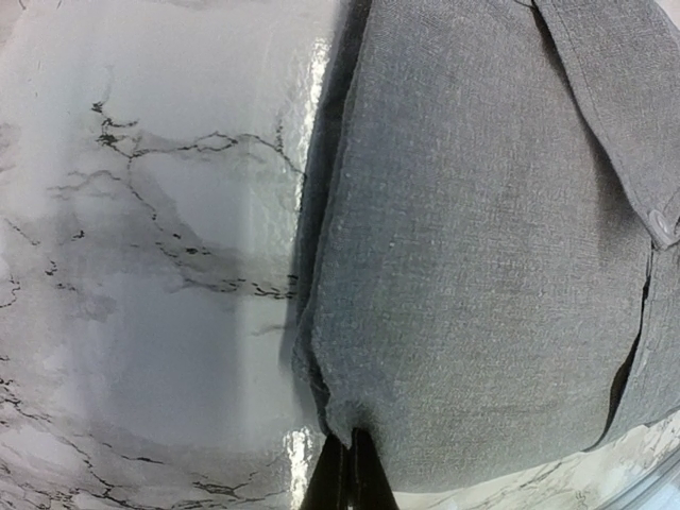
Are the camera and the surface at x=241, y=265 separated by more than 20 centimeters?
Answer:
no
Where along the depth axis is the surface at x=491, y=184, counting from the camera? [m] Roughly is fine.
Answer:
0.10 meters
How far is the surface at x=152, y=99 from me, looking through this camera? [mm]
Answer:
80 millimeters
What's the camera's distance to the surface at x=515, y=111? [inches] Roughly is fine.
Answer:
4 inches
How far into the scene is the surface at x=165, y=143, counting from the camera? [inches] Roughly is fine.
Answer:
3 inches
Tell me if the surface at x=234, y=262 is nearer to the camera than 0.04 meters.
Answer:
no
